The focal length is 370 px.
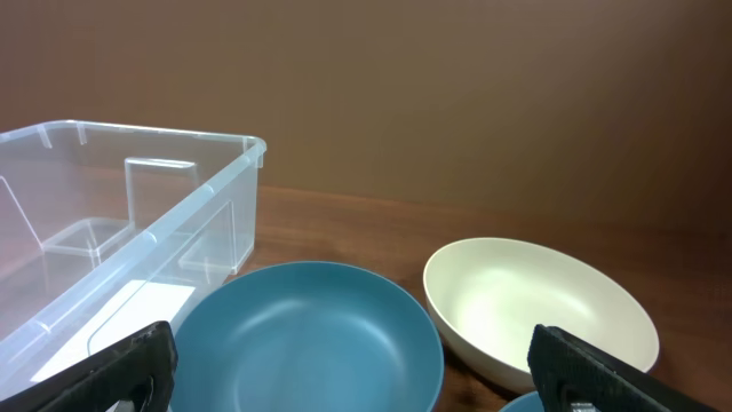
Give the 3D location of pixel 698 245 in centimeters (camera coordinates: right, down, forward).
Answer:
(50.4, 6.1, 55.2)

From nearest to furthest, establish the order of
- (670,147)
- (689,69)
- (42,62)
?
(689,69), (670,147), (42,62)

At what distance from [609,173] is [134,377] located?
676 millimetres

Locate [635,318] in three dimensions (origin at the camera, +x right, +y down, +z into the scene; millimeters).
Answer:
(249, 104, 335)

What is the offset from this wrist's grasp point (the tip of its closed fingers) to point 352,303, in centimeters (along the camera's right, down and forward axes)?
(-0.9, 6.1, 26.5)

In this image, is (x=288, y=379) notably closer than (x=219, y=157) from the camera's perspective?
Yes

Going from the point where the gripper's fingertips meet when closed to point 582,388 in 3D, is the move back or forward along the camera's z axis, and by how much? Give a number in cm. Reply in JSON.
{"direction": "back", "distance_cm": 2.0}

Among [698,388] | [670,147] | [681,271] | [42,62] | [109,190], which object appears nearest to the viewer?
[698,388]

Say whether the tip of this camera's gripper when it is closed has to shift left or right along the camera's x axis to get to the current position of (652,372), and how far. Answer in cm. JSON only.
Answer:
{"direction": "right", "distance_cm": 25.7}

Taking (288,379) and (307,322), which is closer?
(288,379)

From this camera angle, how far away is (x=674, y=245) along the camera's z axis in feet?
1.780

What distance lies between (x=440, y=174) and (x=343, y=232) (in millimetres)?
212

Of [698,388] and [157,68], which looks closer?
[698,388]

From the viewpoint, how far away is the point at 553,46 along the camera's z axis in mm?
515

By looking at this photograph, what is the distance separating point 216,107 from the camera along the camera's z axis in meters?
0.612

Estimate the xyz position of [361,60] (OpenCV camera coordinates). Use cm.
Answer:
(-0.1, -21.5, 55.2)

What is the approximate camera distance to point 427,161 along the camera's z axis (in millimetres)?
611

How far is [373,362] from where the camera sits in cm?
31.4

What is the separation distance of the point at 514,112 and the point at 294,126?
346mm

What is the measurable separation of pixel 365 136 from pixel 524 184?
27.3 cm

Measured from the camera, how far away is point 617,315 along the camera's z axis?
13.98 inches

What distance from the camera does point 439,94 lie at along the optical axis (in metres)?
0.561

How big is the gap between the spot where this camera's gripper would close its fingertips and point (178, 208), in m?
0.214

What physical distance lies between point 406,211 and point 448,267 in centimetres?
19.3

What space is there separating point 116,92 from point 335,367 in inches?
23.62

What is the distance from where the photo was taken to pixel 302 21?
538mm

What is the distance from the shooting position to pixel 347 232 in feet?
1.660
